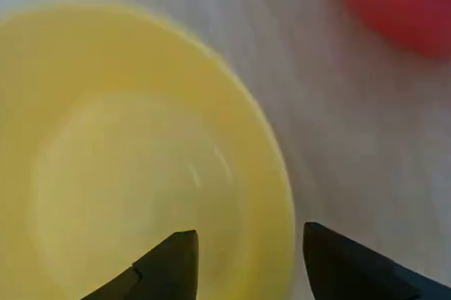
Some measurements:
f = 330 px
Q: The gripper tips — how far from the yellow mini bowl located at (85, 185)? Round it. Spell it out.
A: three inches
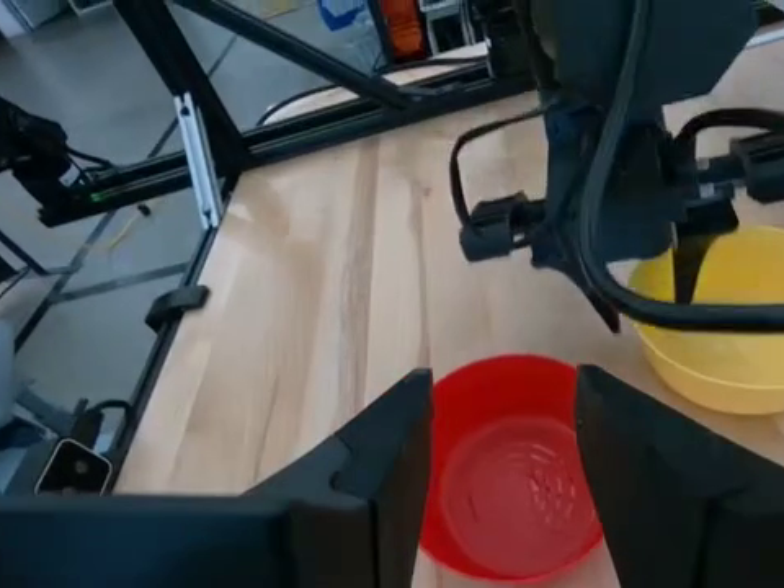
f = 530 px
Q: The gripper tips — how far from the red mini bowl located at (510, 476)? Round it. Spell it out.
A: eight inches
